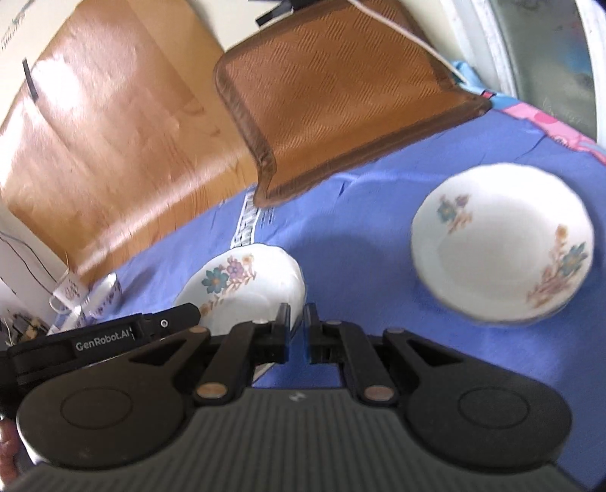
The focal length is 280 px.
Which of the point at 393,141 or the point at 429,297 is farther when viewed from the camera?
the point at 393,141

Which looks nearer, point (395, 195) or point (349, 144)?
point (395, 195)

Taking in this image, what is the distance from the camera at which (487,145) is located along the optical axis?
22.2cm

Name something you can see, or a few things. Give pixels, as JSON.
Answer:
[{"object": "patterned bowl", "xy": [103, 295]}, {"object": "clear cup", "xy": [68, 298]}]

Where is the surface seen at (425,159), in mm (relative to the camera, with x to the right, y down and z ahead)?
(130, -83, 255)

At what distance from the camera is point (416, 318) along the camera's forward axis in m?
0.156

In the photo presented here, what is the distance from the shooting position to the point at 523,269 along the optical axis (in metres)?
0.118

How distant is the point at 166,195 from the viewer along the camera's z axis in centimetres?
57.0

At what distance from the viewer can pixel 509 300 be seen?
109 mm

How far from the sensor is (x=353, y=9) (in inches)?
13.37

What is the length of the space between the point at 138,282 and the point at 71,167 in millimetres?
372

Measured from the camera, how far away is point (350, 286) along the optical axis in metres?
0.199

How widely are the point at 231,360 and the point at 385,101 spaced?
46.6 centimetres

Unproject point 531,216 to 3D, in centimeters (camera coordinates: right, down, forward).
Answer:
(14.9, -1.7, 13.1)

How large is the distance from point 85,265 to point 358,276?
0.820 m

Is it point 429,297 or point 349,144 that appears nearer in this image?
point 429,297

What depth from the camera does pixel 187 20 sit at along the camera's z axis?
0.351 metres

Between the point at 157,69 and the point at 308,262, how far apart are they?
18.10 inches
